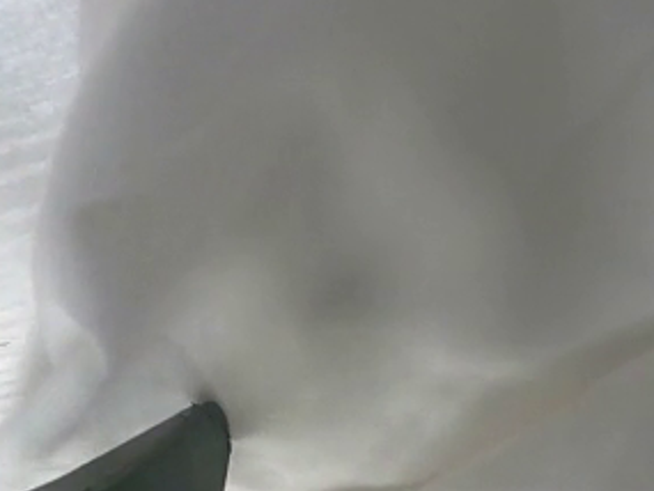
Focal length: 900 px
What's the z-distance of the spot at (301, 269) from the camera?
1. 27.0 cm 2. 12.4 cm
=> 2
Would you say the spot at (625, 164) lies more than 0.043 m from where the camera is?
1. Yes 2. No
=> 1
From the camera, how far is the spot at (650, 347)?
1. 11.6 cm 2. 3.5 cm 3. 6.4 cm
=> 1
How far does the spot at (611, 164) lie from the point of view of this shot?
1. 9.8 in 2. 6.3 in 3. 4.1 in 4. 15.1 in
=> 3
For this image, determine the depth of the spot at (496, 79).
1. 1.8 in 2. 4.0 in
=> 2
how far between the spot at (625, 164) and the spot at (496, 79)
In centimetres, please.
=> 1.8 cm.
